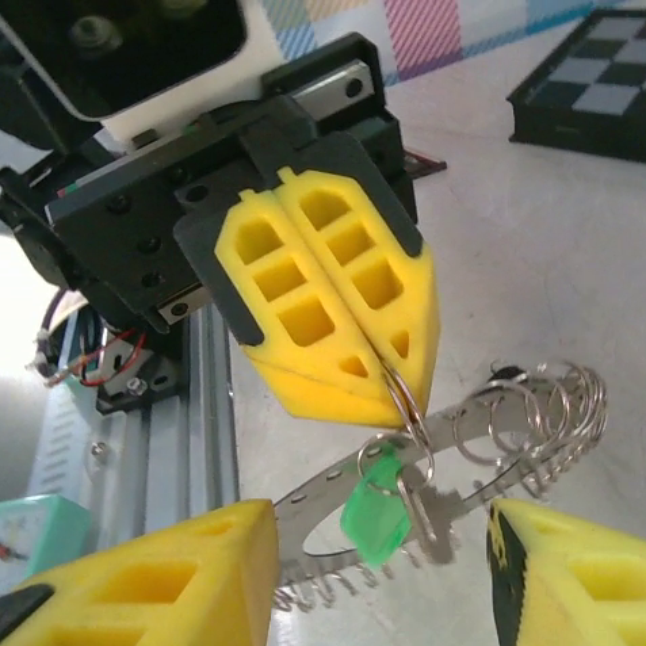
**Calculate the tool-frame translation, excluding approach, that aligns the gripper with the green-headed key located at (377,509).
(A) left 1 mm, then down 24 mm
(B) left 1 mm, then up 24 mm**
A

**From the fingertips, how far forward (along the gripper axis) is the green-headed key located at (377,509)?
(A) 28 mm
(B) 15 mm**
A

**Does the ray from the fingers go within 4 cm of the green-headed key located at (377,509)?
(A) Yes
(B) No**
A

